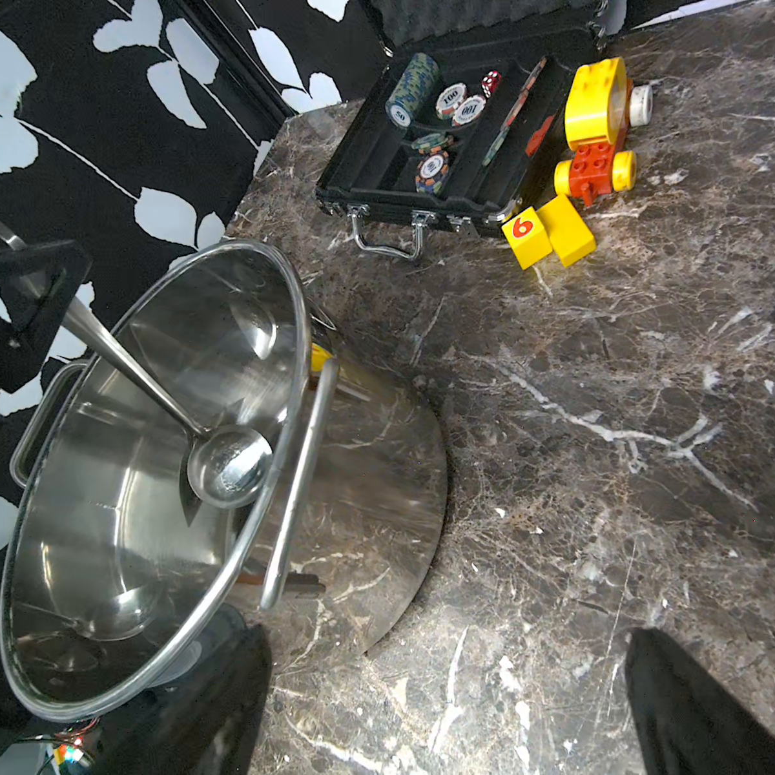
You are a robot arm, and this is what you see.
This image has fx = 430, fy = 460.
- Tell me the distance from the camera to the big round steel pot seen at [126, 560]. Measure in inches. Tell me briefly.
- Estimated at 12.6 inches.
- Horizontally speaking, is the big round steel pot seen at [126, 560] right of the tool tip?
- No
